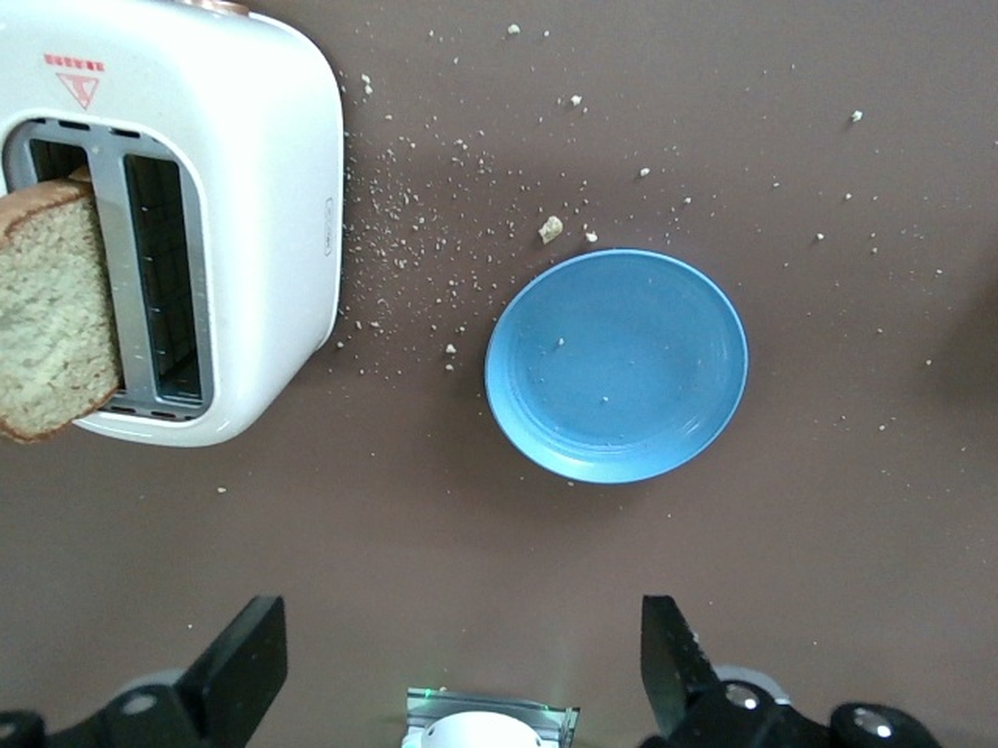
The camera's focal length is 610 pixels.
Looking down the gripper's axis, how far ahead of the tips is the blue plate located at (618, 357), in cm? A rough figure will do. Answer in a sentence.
Along the tool axis, the blue plate located at (618, 357) sits beyond the tool tip by 32 cm.
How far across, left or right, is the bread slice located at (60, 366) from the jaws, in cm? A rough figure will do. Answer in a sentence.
The off-center distance of the bread slice located at (60, 366) from the gripper centerline is 20 cm left.
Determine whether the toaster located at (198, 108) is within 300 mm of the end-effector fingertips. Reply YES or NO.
YES
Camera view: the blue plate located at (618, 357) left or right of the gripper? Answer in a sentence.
With respect to the fingers, the blue plate located at (618, 357) is located on the right.
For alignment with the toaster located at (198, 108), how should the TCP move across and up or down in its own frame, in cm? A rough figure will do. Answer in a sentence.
To center the toaster located at (198, 108) on the tool axis, the gripper moves 12 cm left and 17 cm up.
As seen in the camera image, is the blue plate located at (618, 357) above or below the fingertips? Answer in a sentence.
The blue plate located at (618, 357) appears above the fingertips in the camera image.
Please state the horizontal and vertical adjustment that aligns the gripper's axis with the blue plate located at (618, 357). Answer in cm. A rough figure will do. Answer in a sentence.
The in-plane displacement from the gripper axis to the blue plate located at (618, 357) amounts to 10 cm right and 5 cm up.
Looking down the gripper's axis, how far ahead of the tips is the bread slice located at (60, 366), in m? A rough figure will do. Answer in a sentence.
Looking down the gripper's axis, the fingertips are behind the bread slice located at (60, 366) by 0.13 m.
